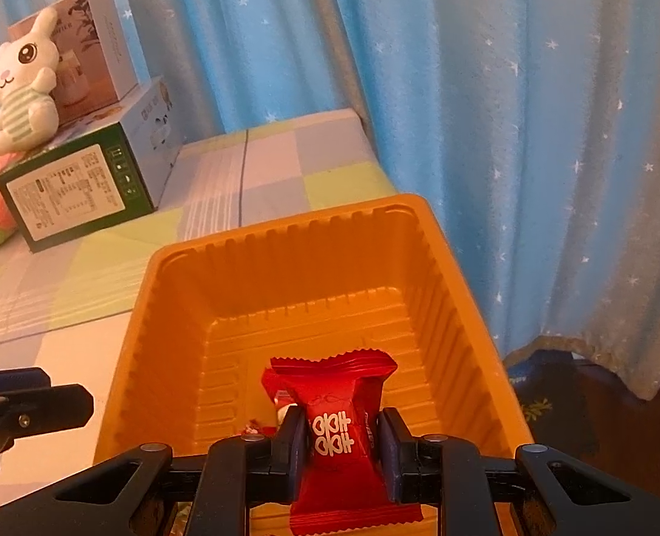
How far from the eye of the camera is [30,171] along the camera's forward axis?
1.540 feet

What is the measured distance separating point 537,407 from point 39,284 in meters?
1.091

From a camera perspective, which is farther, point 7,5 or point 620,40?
point 7,5

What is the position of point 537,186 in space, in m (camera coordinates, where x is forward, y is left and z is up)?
(0.780, -0.385, 0.159)

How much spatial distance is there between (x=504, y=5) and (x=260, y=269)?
54.3cm

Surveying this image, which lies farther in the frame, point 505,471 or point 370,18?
point 370,18

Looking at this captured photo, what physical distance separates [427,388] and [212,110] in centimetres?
63.9

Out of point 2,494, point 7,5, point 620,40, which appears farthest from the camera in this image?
point 7,5

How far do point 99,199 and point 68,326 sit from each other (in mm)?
185

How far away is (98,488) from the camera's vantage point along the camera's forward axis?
0.071 m

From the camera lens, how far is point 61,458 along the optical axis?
27.6 cm

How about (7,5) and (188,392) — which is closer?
(188,392)

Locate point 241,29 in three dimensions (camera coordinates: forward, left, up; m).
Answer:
(0.714, 0.155, 0.422)

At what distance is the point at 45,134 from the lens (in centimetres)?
47.5

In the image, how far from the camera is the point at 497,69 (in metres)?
0.625

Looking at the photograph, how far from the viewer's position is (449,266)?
266 millimetres

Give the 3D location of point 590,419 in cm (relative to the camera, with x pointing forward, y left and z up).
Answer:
(97.0, -66.0, -37.0)

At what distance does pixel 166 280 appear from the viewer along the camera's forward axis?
327 mm

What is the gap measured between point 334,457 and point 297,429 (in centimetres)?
2.0

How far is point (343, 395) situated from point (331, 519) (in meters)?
0.039

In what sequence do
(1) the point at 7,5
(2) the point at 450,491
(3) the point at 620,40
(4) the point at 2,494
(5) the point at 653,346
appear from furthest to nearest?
(5) the point at 653,346, (1) the point at 7,5, (3) the point at 620,40, (4) the point at 2,494, (2) the point at 450,491

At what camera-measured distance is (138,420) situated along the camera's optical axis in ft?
0.767

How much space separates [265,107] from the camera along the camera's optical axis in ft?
2.633
